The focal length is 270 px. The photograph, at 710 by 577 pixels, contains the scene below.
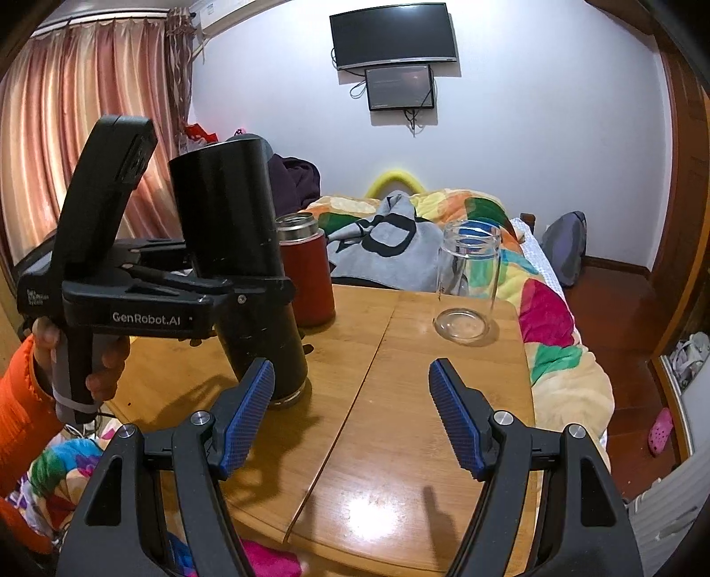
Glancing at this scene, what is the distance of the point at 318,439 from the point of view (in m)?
0.192

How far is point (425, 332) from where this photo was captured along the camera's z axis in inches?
11.63

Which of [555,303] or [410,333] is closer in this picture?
[410,333]

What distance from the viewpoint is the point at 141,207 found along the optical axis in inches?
55.56

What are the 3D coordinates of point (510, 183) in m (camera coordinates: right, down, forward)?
(1.013, -0.697, 1.401)

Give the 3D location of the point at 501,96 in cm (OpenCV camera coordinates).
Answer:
(89.9, -116.9, 110.7)

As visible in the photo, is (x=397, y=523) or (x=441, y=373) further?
(x=397, y=523)

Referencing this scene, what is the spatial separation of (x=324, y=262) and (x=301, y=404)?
0.152m

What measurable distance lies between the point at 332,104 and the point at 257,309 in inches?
71.21

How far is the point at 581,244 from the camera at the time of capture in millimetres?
1175

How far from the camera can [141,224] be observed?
4.703ft

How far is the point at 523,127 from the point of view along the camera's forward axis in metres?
1.161

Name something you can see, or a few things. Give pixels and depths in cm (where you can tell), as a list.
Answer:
- wooden table [400,444]: 18.3 cm
- tall black cup [240,270]: 15.3 cm
- clear glass [466,284]
- colourful quilt [555,320]: 40.9 cm
- red flask [306,266]: 28.8 cm

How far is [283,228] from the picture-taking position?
10.81 inches

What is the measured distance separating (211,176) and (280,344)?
0.121m

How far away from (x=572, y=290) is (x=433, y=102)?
139.7 cm

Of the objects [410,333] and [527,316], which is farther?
[527,316]

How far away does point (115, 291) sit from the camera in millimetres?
92
